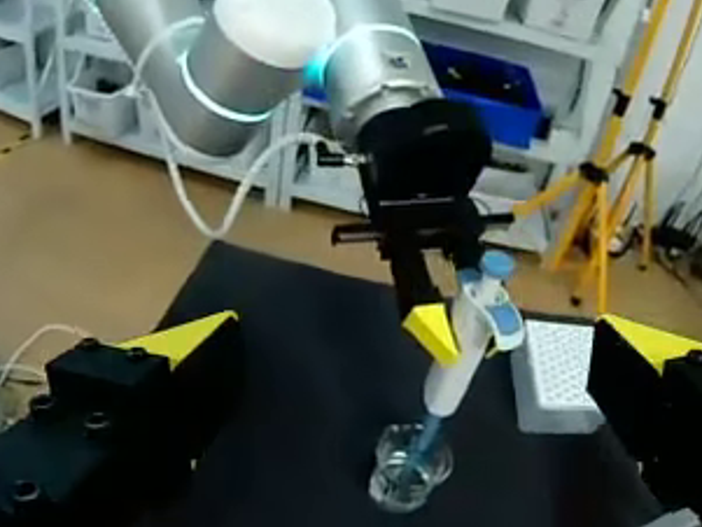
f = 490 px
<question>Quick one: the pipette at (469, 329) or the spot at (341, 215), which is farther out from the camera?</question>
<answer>the spot at (341, 215)</answer>
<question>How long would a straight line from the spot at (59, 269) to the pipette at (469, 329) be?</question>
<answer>171.9 cm</answer>
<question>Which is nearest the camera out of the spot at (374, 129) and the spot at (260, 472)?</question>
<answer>the spot at (374, 129)</answer>
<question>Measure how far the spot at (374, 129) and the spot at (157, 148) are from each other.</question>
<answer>198.5 cm</answer>
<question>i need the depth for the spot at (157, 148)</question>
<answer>206.2 cm</answer>
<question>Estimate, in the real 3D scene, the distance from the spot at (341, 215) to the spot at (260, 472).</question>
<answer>171.1 cm</answer>
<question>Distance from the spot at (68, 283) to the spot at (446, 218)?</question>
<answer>161.3 cm</answer>
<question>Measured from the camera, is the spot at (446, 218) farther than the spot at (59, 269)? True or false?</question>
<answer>false</answer>
